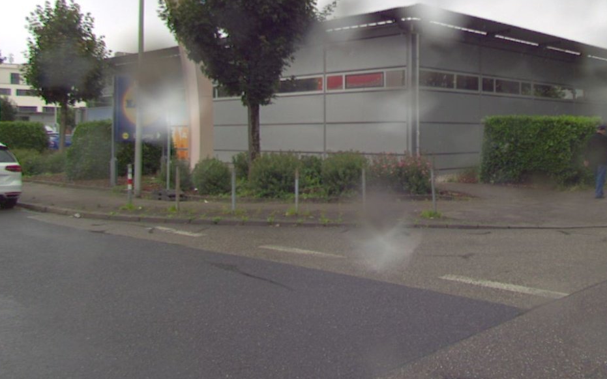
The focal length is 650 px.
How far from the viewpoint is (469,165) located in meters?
19.4

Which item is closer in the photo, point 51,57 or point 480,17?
point 480,17

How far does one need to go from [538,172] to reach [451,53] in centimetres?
617

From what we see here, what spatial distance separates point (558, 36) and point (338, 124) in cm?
889

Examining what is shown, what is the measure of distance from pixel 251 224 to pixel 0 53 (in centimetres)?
2843

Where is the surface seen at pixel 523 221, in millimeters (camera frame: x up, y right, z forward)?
(-542, 3691, 10646)

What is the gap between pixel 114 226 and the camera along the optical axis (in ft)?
37.5

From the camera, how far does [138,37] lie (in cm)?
1551

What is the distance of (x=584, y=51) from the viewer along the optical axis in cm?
2645

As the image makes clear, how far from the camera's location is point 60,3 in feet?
81.1

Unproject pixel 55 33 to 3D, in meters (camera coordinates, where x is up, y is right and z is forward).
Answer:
(5.61, -9.03, 24.60)

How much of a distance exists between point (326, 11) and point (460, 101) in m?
6.63

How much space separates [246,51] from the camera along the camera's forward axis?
1624 cm

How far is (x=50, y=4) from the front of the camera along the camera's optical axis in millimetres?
24966

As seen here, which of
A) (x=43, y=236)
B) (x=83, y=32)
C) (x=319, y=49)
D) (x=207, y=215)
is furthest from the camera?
(x=83, y=32)

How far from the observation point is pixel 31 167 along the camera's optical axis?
928 inches

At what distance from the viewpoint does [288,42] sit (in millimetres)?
15991

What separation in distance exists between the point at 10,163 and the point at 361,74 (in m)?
10.9

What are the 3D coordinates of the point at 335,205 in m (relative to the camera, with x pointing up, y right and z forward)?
(-0.30, 0.65, 13.03)

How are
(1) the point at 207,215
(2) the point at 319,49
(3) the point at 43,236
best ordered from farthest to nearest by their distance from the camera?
(2) the point at 319,49 > (1) the point at 207,215 > (3) the point at 43,236

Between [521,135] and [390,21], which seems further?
[390,21]

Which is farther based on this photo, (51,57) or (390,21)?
(51,57)

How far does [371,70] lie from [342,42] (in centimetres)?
168
